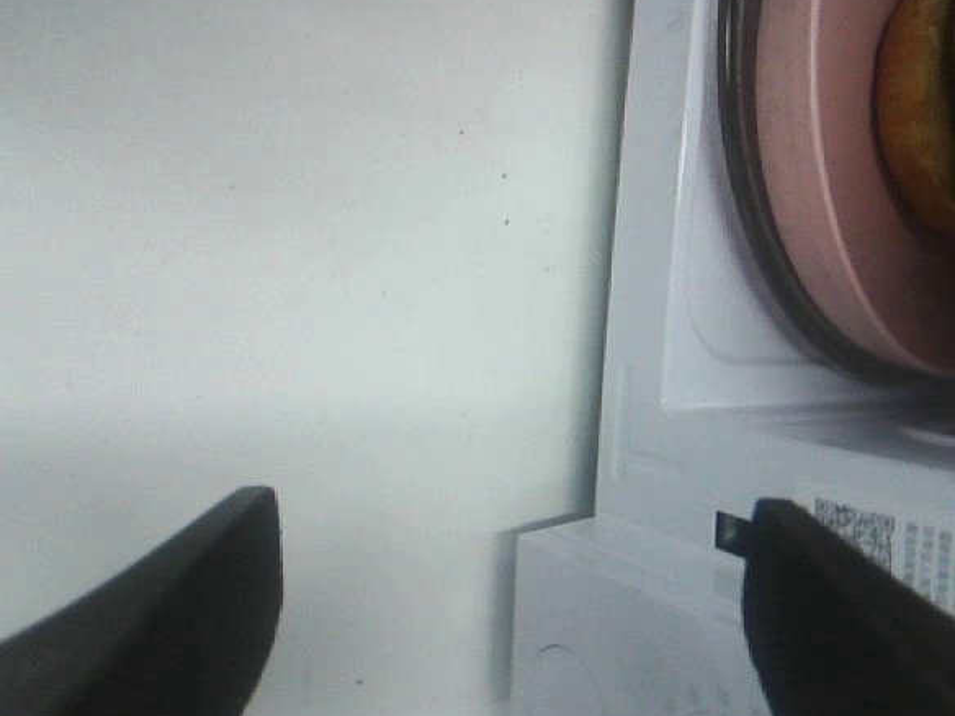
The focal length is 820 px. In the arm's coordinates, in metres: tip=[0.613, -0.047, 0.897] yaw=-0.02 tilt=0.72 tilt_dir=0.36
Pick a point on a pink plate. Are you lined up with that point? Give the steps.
Pink plate: at (932, 304)
Spot straight below the gripper: (211, 415)
Offset right in the picture ≈ 0.237 m
Offset up in the picture ≈ 0.025 m
Picture right, in the arm's axes = (cos(yaw), sin(yaw)) = (cos(-0.02), sin(-0.02)) = (1.000, -0.020)
Picture up, in the arm's axes = (-sin(yaw), cos(yaw)) = (0.020, 1.000)
Move = offset right × picture right + offset up × picture up = 0.237 × (1.000, -0.020) + 0.025 × (0.020, 1.000) = (0.237, 0.020) m
Target = tip + move = (0.613, -0.047) + (0.237, 0.020) = (0.850, -0.027) m
Distance to move = √(0.237² + 0.020²) = 0.238 m
Lined up (within 0.02 m)? 0.238 ≥ 0.02, so no
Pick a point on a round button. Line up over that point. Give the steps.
Round button: at (564, 705)
Spot straight below the gripper: (211, 415)
Offset right in the picture ≈ 0.079 m
Offset up in the picture ≈ -0.086 m
Picture right, in the arm's axes = (cos(yaw), sin(yaw)) = (cos(-0.02), sin(-0.02)) = (1.000, -0.020)
Picture up, in the arm's axes = (-sin(yaw), cos(yaw)) = (0.020, 1.000)
Move = offset right × picture right + offset up × picture up = 0.079 × (1.000, -0.020) + (-0.086) × (0.020, 1.000) = (0.077, -0.088) m
Target = tip + move = (0.613, -0.047) + (0.077, -0.088) = (0.690, -0.135) m
Distance to move = √(0.077² + (-0.088)²) = 0.117 m
Lined up to begin with (within 0.02 m)? 0.117 ≥ 0.02, so no
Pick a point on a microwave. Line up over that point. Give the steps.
Microwave: at (743, 401)
Spot straight below the gripper: (211, 415)
Offset right in the picture ≈ 0.168 m
Offset up in the picture ≈ -0.009 m
Picture right, in the arm's axes = (cos(yaw), sin(yaw)) = (cos(-0.02), sin(-0.02)) = (1.000, -0.020)
Picture up, in the arm's axes = (-sin(yaw), cos(yaw)) = (0.020, 1.000)
Move = offset right × picture right + offset up × picture up = 0.168 × (1.000, -0.020) + (-0.009) × (0.020, 1.000) = (0.168, -0.012) m
Target = tip + move = (0.613, -0.047) + (0.168, -0.012) = (0.781, -0.059) m
Distance to move = √(0.168² + (-0.012)²) = 0.168 m
Lined up to begin with (within 0.02 m)? 0.168 ≥ 0.02, so no
